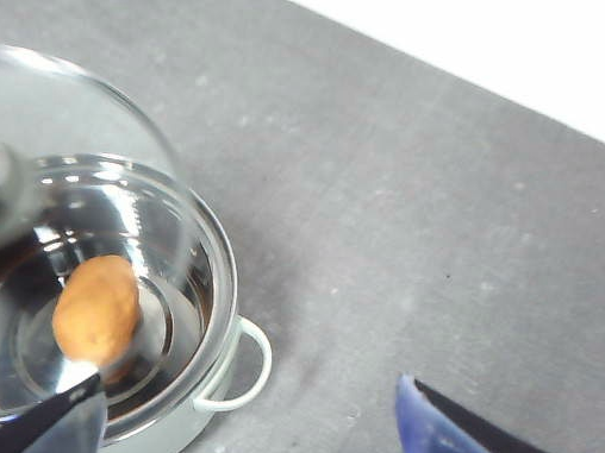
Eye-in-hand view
Range to the orange-brown potato? I need it in inches. Reply in plain English. That's 15.9 inches.
Forward distance along the gripper's pointing direction, fingertips to the pot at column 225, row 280? I need it in inches. Reply in plain English. 9.9 inches along the approach axis.
Does the orange-brown potato sit on the left-hand side of the gripper in this picture? yep
Where is the pot left-right relative to the gripper fingers, and how far? I need it in inches. Reply in plain English. That's 0.7 inches to the left.
